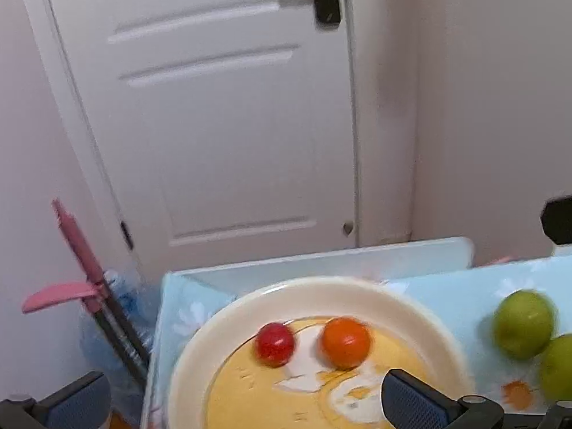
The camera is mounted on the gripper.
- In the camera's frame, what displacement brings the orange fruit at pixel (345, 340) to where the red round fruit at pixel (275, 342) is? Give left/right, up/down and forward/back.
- Left: 4.8 cm, down: 0.3 cm and forward: 1.4 cm
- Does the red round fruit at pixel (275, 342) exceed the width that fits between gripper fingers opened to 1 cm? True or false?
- True
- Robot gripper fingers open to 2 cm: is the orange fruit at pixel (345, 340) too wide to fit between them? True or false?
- True
